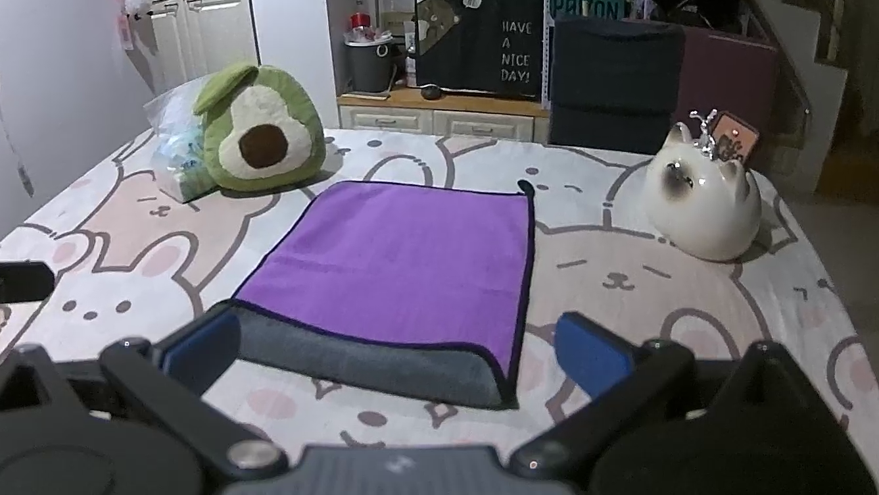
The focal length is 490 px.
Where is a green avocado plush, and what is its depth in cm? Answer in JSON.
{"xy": [265, 141], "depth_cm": 67.3}
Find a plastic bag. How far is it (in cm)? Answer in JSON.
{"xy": [177, 165], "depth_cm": 67.0}
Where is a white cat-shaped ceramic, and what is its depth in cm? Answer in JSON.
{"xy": [700, 201], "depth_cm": 48.6}
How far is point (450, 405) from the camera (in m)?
0.385
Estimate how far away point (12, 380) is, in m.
0.065
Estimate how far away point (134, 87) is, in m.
1.266
